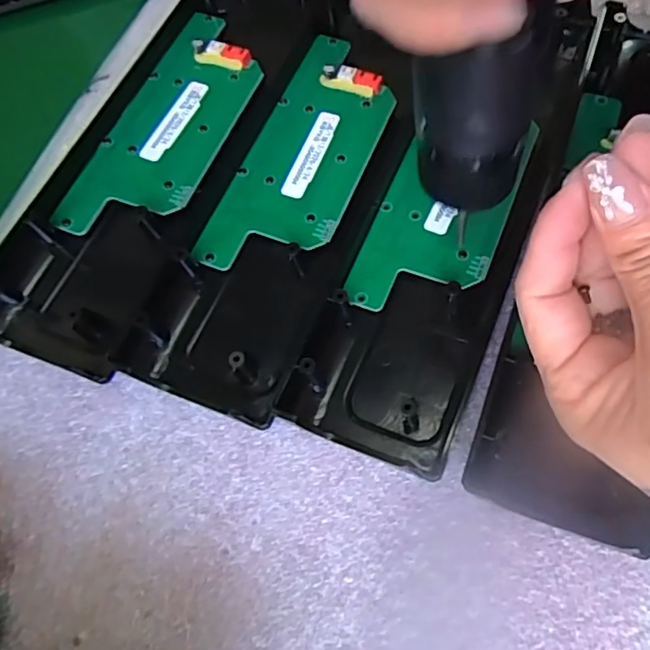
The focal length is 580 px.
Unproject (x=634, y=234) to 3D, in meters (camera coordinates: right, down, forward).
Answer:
(0.080, -0.023, 0.140)

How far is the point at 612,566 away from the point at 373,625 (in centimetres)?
8.5

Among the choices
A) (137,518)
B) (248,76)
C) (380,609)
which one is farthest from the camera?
(248,76)

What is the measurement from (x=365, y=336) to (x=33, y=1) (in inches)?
11.69

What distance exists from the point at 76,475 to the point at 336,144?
0.578ft

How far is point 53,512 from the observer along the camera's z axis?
0.790ft

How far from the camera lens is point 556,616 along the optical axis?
19.6 cm

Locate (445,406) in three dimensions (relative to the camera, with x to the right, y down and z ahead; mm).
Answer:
(48, 32, 229)

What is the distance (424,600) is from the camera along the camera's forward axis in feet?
0.68

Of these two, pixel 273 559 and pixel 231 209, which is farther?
pixel 231 209

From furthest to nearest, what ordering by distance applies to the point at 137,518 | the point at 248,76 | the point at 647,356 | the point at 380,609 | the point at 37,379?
the point at 248,76 → the point at 37,379 → the point at 137,518 → the point at 380,609 → the point at 647,356

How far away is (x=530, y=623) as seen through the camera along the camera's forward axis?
0.646ft

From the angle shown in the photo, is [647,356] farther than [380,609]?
No

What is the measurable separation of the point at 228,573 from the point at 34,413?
103mm

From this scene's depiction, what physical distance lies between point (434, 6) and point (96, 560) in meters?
0.22

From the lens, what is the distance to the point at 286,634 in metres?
0.21

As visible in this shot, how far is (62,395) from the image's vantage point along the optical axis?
0.844 feet

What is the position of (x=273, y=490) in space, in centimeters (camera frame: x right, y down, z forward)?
(-1.8, 6.2, 23.2)

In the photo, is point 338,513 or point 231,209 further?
point 231,209

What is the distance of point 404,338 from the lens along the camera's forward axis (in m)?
0.24

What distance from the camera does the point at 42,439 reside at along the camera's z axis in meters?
0.25

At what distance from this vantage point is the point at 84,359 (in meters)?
0.26
